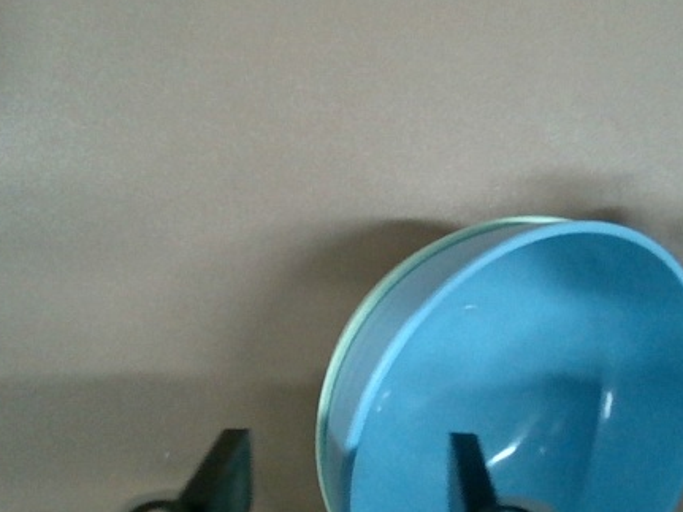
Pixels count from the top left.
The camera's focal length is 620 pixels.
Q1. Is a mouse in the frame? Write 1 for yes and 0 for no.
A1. 0

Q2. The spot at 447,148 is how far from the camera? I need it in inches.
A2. Around 9.2 in.

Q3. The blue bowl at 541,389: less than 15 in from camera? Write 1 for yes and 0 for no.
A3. 1

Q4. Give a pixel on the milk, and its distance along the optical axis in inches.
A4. I don't see the milk anywhere in the frame.

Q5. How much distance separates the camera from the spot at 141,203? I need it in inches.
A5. Around 8.6 in.

